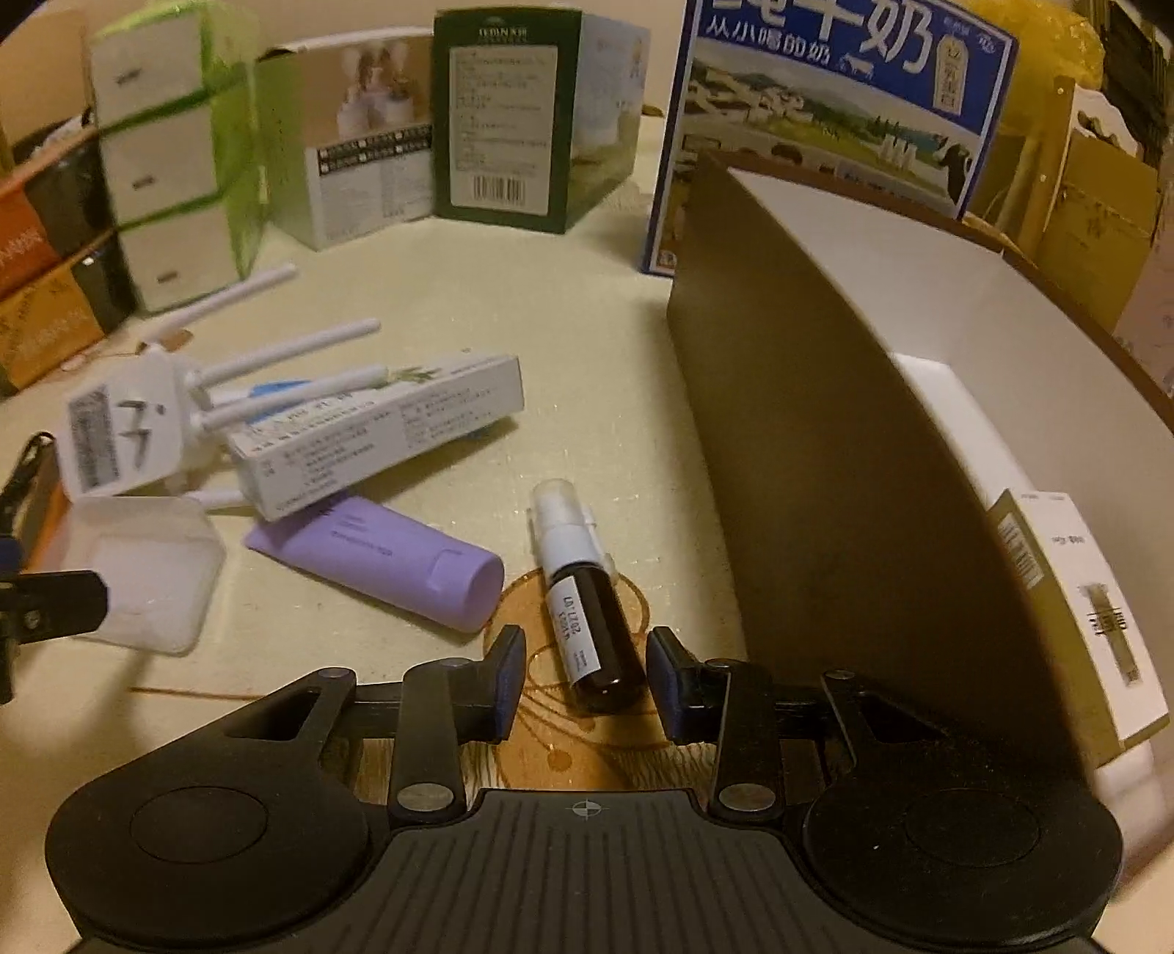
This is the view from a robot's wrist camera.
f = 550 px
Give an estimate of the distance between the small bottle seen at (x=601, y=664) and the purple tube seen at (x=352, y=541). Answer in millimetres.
97 millimetres

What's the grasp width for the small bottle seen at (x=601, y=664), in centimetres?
2.3 centimetres

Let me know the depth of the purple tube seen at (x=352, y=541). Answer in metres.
0.183 metres

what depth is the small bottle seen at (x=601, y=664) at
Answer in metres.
0.159 metres

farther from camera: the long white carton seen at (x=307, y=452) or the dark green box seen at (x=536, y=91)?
the dark green box

